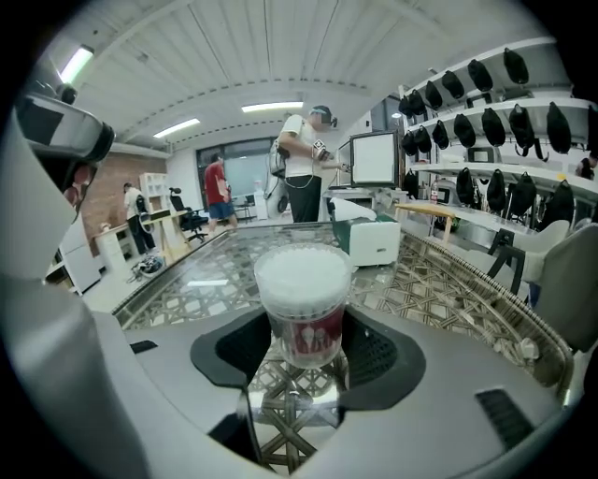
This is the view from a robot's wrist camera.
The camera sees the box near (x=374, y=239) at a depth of 20.6 cm.
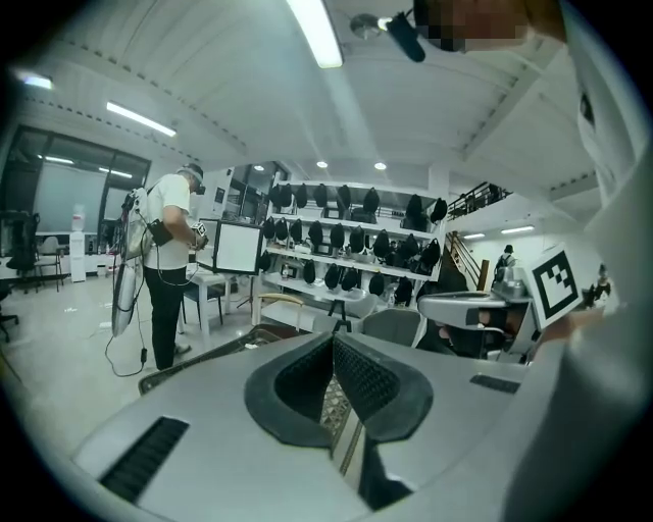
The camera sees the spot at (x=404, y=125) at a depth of 147.9 cm.
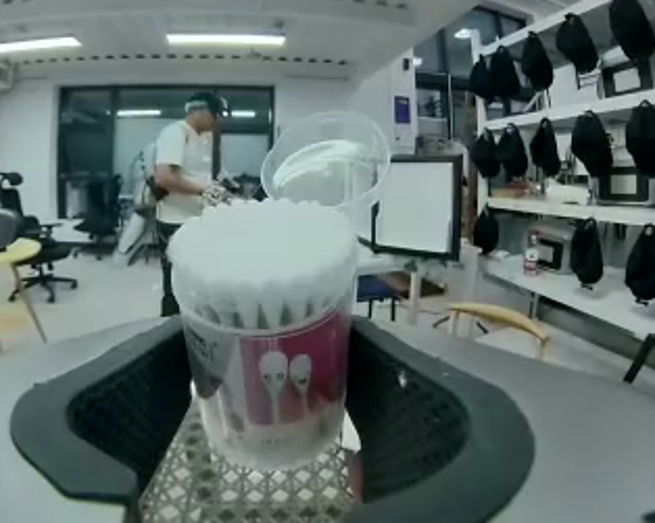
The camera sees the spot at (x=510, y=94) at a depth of 135.2 cm.
